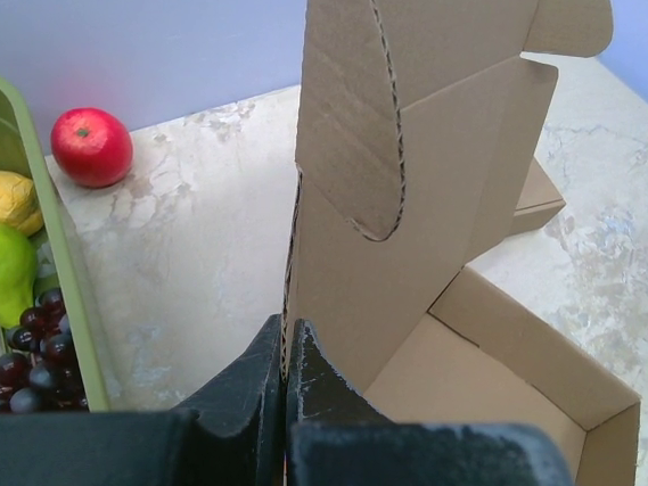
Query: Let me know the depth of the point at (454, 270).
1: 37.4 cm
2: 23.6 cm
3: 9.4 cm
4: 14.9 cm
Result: 1: 37.4 cm
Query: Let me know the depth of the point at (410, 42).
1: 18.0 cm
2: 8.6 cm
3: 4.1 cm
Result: 1: 18.0 cm
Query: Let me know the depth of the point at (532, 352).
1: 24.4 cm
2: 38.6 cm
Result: 2: 38.6 cm
